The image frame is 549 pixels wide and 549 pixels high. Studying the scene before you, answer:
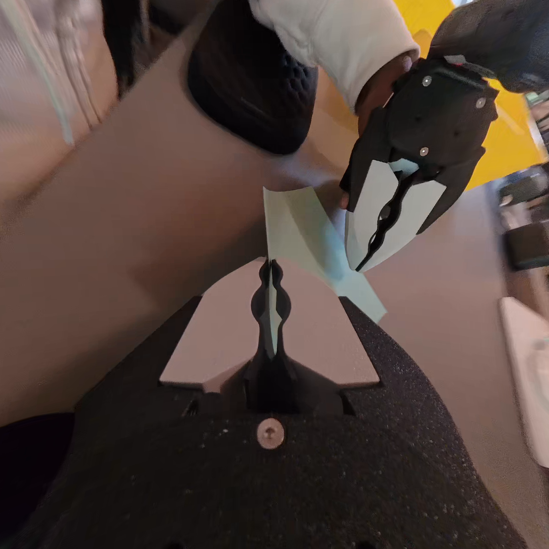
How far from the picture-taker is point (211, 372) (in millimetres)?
67

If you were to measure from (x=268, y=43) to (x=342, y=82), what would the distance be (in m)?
0.104

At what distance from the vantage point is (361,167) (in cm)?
17.5

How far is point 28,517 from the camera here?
9.0cm

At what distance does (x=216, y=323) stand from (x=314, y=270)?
147mm

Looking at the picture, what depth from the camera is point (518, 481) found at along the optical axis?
10.21 inches

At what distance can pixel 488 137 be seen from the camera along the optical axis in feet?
1.058

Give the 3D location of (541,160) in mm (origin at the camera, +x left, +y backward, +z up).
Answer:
(-388, -336, 166)

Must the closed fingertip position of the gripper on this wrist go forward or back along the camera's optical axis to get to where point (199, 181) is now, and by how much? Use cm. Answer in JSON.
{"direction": "forward", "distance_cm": 4.2}

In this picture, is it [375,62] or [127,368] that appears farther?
[375,62]

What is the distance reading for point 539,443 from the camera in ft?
0.962

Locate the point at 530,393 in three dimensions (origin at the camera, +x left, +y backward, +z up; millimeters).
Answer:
(-356, -320, -166)

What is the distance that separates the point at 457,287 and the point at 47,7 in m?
0.453

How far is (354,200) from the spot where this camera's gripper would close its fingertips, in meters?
0.092

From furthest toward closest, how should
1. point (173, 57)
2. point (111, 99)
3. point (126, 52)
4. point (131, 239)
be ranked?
point (126, 52) → point (173, 57) → point (111, 99) → point (131, 239)

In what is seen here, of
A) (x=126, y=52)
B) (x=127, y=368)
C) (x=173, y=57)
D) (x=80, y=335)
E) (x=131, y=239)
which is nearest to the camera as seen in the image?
(x=127, y=368)

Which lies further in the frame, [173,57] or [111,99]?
[173,57]

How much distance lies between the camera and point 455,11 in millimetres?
138

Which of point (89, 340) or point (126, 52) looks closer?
point (89, 340)

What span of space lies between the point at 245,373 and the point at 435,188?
0.197 m

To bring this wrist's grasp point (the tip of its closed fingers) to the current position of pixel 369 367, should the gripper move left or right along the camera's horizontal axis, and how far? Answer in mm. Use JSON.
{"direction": "right", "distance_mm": 30}

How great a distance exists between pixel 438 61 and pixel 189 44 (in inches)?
8.56

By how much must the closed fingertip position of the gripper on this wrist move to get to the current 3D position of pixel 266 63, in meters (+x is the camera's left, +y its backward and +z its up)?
(0.006, -0.091, 0.207)

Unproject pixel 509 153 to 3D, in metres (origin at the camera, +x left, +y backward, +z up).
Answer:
(-0.344, -0.337, 0.177)

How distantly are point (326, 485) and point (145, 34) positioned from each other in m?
0.405

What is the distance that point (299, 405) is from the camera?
6.72 inches

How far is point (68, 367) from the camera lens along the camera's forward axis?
0.122 m
